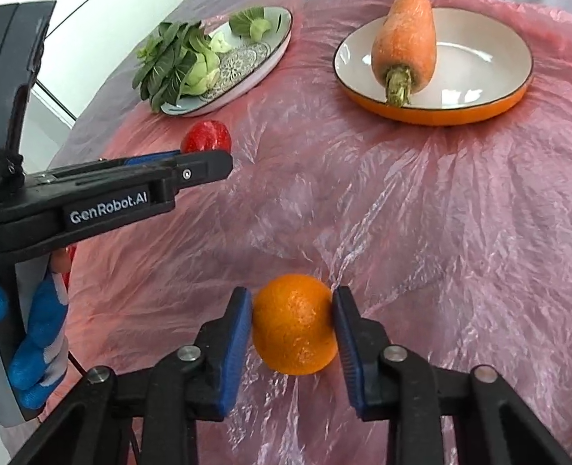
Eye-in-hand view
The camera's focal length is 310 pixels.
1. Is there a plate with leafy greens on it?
Yes, a plate at the top left holds leafy greens.
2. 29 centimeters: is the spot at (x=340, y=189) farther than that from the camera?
No.
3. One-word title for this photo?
Grasping
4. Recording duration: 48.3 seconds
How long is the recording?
48.3 seconds
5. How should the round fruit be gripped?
Gently, without squeezing hard
